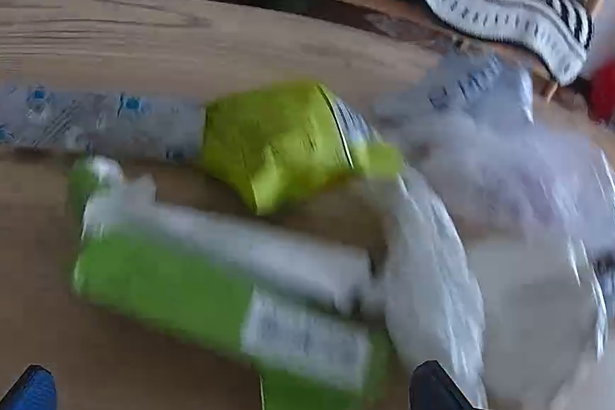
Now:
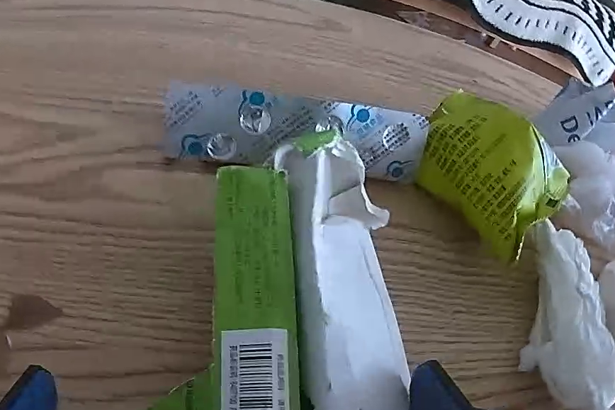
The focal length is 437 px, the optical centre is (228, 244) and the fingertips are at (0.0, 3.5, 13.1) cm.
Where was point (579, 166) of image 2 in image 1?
[442, 138]
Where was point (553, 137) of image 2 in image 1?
[414, 109]
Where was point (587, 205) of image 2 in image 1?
[454, 178]
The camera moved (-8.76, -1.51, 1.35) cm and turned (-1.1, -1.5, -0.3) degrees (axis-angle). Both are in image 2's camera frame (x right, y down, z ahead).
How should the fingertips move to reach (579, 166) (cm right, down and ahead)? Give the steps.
In image 1: (442, 138)
Lens distortion: too large to triangulate
Depth: about 19.4 cm
Right of the camera: about 20.8 cm
Down from the camera: about -4.6 cm
From the fingertips = (right, down, depth) - fingertips = (20.8, -4.6, 19.4) - (0.0, 3.5, 13.1) = (20.8, -8.1, 6.3) cm
Between the fingers? no
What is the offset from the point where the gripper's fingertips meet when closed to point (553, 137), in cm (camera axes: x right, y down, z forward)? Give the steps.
In image 1: (414, 109)
Lens distortion: too large to triangulate
Depth: about 21.8 cm
Right of the camera: about 20.9 cm
Down from the camera: about -6.9 cm
From the fingertips = (right, down, depth) - fingertips = (20.9, -6.9, 21.8) - (0.0, 3.5, 13.1) = (20.9, -10.4, 8.7) cm
Between the fingers? no
